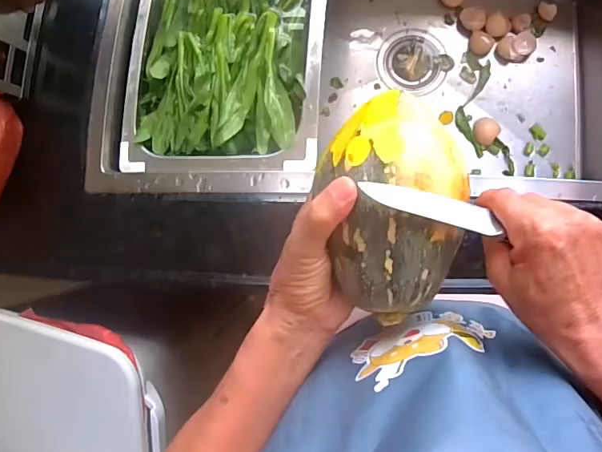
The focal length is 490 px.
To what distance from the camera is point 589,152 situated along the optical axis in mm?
696

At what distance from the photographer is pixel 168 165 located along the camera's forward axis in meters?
0.60

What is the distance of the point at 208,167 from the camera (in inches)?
22.99

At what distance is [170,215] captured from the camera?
579 millimetres

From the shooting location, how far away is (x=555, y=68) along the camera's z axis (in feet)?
2.37

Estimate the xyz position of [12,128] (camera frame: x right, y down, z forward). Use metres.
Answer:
(-0.399, -0.124, 0.572)

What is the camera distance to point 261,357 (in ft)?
1.22

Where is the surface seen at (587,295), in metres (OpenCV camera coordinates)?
(0.190, 0.048, 0.288)

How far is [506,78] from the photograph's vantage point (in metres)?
0.73

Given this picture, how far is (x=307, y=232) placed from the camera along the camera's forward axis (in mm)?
334

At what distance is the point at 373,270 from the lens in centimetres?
33.4
